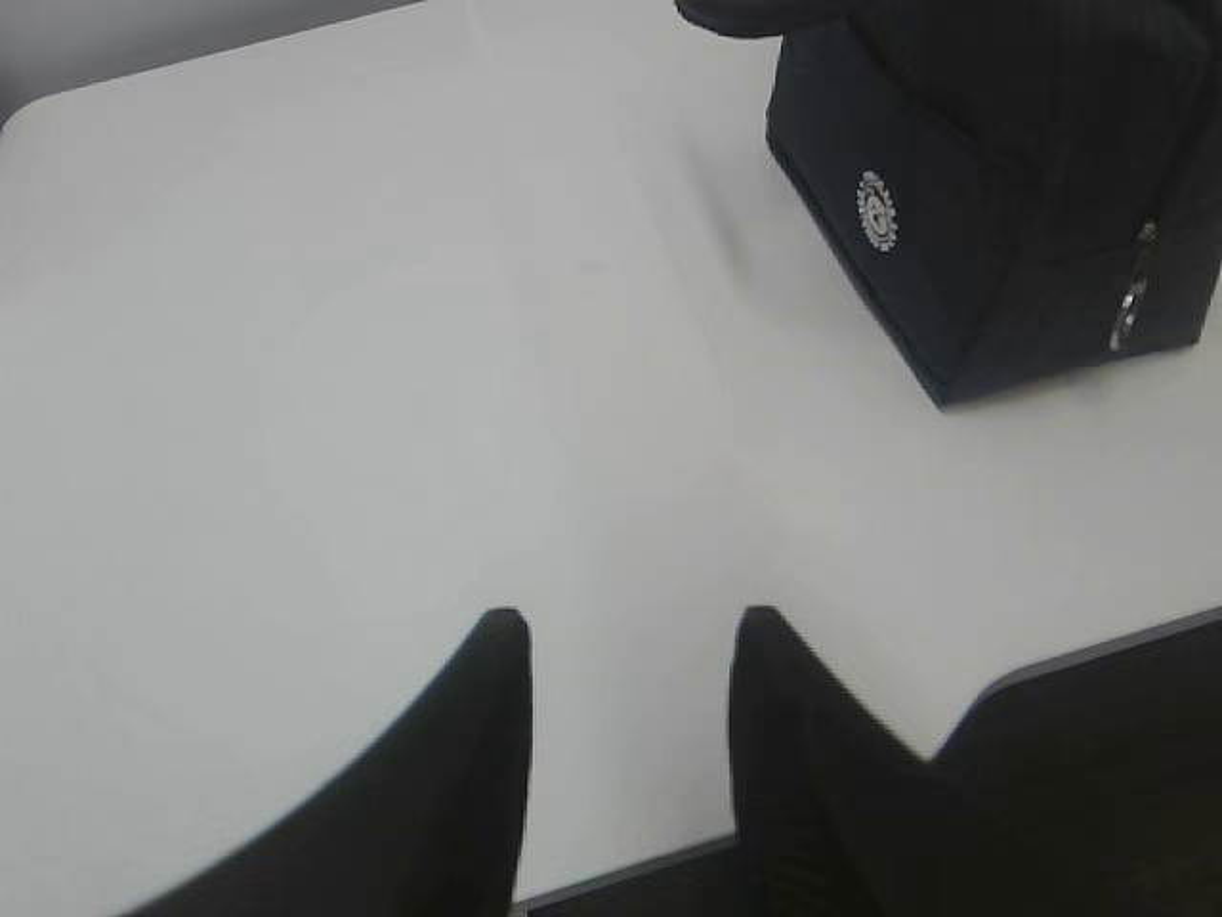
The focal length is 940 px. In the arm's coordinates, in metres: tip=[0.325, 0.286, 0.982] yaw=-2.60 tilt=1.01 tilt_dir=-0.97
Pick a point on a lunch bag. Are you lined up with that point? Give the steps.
Lunch bag: at (1012, 182)
Spot straight below the gripper: below the image
Offset right in the image ≈ 0.125 m
Offset up in the image ≈ 0.226 m
Image right, in the arm's axes = (cos(yaw), sin(yaw)) = (cos(-2.60), sin(-2.60)) = (-0.857, -0.516)
Image up, in the arm's axes = (-sin(yaw), cos(yaw)) = (0.516, -0.857)
Move = offset right * image right + offset up * image up = 0.125 * (-0.857, -0.516) + 0.226 * (0.516, -0.857) = (0.009, -0.258) m
New position = tip + move = (0.325, 0.286) + (0.009, -0.258) = (0.334, 0.028) m
Length of the move = sqrt(0.009^2 + (-0.258)^2) = 0.258 m
Lined up (within 0.02 m)? 0.258 >= 0.02, so no
